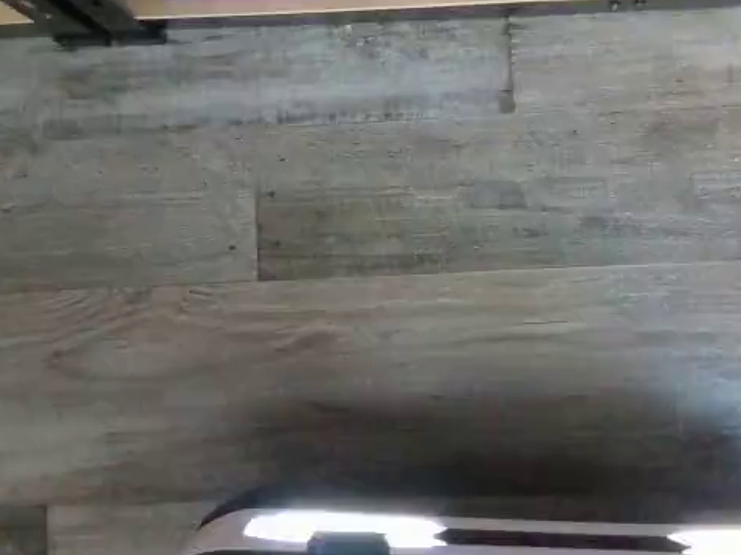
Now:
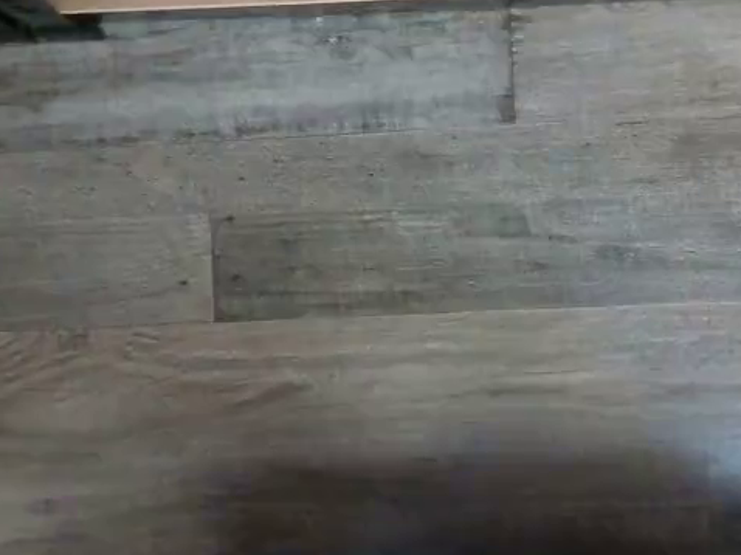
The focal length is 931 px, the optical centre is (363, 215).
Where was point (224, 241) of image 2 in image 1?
[266, 212]
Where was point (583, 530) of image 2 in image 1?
[571, 457]
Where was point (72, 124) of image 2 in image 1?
[138, 114]
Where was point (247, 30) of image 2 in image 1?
[287, 35]
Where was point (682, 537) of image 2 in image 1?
[655, 462]
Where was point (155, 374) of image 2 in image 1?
[207, 325]
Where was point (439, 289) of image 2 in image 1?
[449, 252]
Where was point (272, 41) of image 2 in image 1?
[308, 44]
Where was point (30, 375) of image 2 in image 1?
[100, 326]
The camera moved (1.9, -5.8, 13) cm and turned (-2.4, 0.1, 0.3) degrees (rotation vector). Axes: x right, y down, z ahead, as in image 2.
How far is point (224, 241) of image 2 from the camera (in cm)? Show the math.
In image 1: (266, 212)
Lens distortion: small
Corrected for the turn = (266, 212) rotated by (2.4, -0.1, -0.3) degrees = (264, 173)
Shift in y = 173 - 241 = -68 px
Pixels from centre = 173 - 215 = -42 px
Depth = (focal length * move down - pixels from centre * move ahead) / shift = (931 * (-5.8) - (-42) * 13) / (-68) = (-5399.8 - (-546)) / (-68) = -4853.8 / (-68) = 71.4 cm
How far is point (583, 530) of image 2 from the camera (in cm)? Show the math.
In image 1: (571, 457)
Lens distortion: small
Corrected for the turn = (571, 457) rotated by (2.4, -0.1, -0.3) degrees = (568, 415)
Shift in y = 415 - 530 = -115 px
Pixels from centre = 415 - 215 = 200 px
Depth = (focal length * move down - pixels from centre * move ahead) / shift = (931 * (-5.8) - 200 * 13) / (-115) = (-5399.8 - 2600) / (-115) = -7999.8 / (-115) = 69.6 cm
